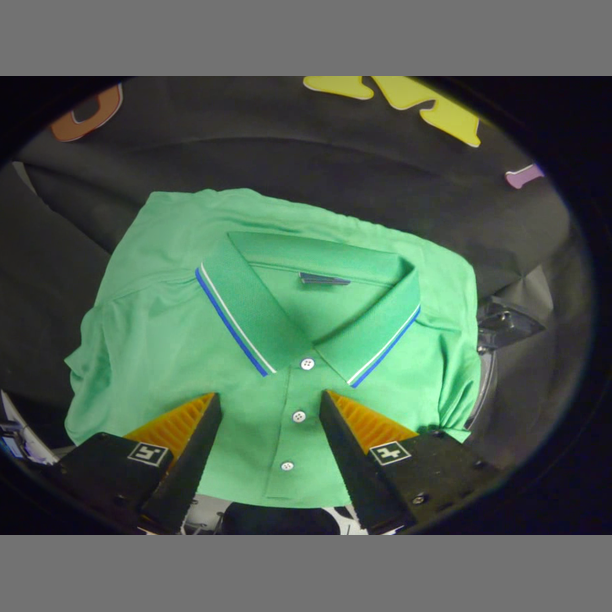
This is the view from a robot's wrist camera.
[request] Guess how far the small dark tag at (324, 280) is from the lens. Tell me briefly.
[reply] Roughly 0.145 m.
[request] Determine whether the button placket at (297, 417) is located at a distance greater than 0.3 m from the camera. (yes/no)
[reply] No
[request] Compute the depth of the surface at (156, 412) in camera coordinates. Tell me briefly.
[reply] 0.102 m, roughly.
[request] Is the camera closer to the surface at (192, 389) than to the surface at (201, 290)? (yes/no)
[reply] Yes
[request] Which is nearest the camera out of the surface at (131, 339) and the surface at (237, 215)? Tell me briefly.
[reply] Should be the surface at (131, 339).
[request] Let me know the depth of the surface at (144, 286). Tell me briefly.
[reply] Around 0.128 m.
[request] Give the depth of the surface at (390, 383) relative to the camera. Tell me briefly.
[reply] Close to 0.137 m.
